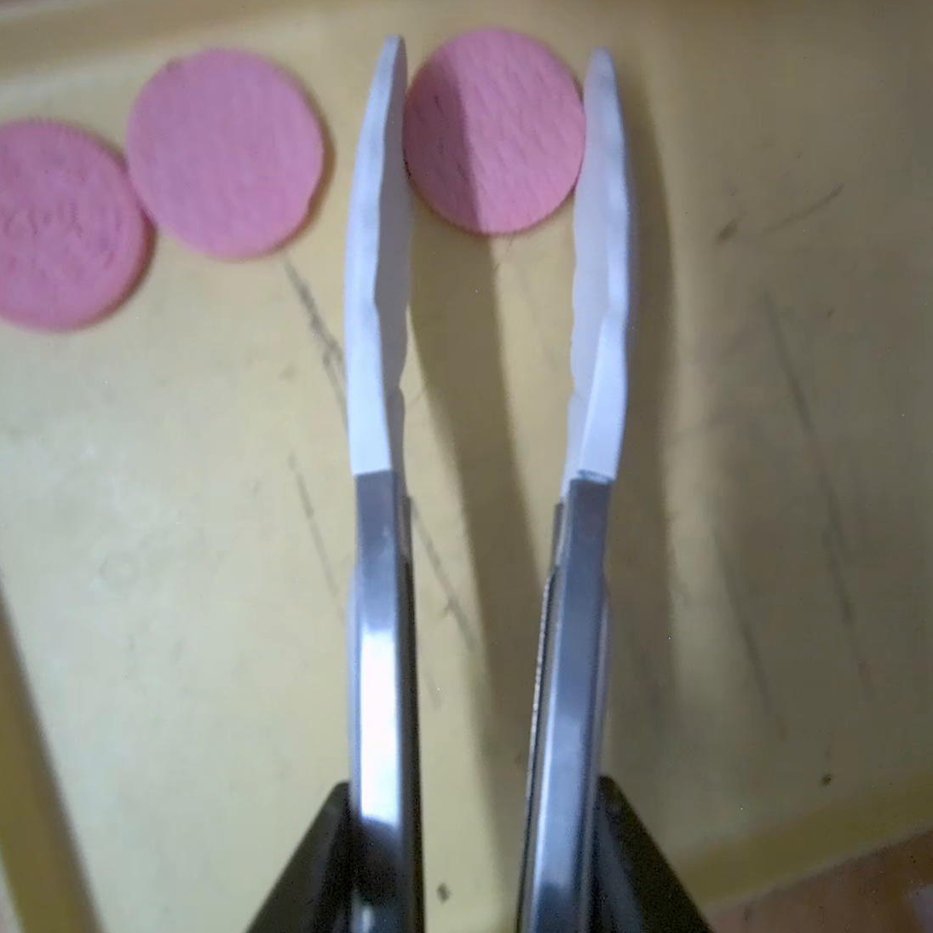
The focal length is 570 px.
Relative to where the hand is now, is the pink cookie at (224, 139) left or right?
left
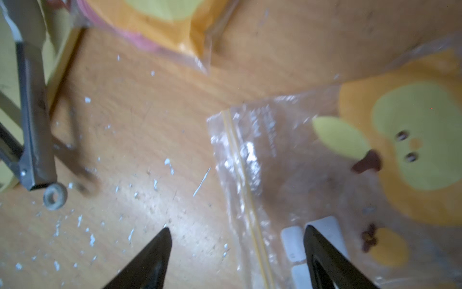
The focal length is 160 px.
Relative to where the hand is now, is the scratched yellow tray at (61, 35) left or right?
left
